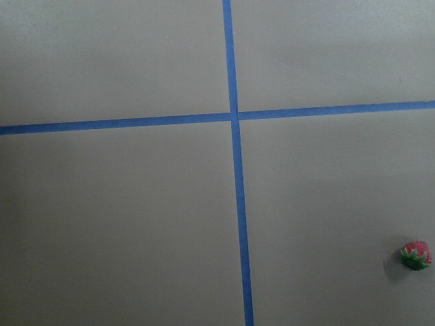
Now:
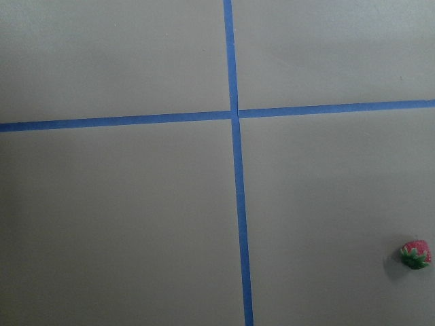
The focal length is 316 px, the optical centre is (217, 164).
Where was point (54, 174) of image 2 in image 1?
[54, 176]
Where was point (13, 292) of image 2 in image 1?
[15, 294]
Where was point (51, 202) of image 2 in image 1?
[52, 204]
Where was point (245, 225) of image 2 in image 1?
[245, 227]
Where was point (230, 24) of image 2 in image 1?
[229, 27]
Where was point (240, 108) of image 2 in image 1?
[239, 110]
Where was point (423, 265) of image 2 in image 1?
[423, 266]
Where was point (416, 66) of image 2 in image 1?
[416, 68]
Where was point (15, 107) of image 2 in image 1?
[16, 110]
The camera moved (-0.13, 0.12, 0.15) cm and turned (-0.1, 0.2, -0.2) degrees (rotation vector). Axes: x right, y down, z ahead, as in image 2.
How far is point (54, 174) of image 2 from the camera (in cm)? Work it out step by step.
Same point in image 1: (54, 176)
Lens distortion: small
Corrected for the turn = (54, 176) rotated by (0.1, -0.2, 0.2) degrees = (53, 175)
Disparity in x = 53 - 54 = -1 px, too small to triangulate
Depth: about 36.0 cm
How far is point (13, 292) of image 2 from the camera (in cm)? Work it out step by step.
Same point in image 1: (15, 294)
Lens distortion: small
Corrected for the turn = (15, 294) rotated by (0.1, -0.2, 0.2) degrees = (13, 293)
Disparity in y = 293 - 292 = 1 px, too small to triangulate
Depth: about 35.4 cm
